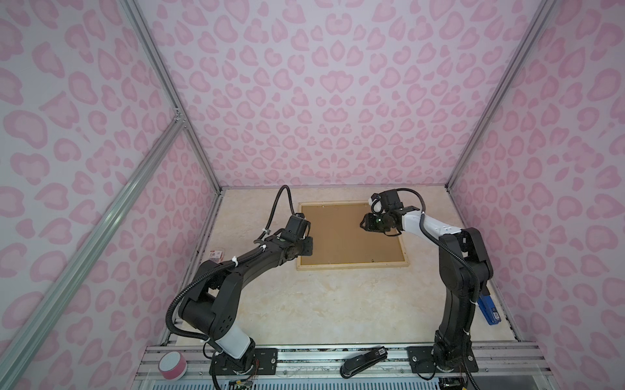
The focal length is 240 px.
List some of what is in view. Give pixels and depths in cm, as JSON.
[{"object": "pink white tape roll", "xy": [173, 366], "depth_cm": 69.3}, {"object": "aluminium mounting rail", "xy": [164, 366], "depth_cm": 69.4}, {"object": "black stapler", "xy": [352, 366], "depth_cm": 68.9}]
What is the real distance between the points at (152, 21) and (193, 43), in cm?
11.5
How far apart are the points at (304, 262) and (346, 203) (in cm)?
37.4
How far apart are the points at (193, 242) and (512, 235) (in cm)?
126.7
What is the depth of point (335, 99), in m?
0.93
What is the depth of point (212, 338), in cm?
44.8
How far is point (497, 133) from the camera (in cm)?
94.6
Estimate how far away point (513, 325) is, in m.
0.86
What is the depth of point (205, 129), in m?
1.02
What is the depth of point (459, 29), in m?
0.77
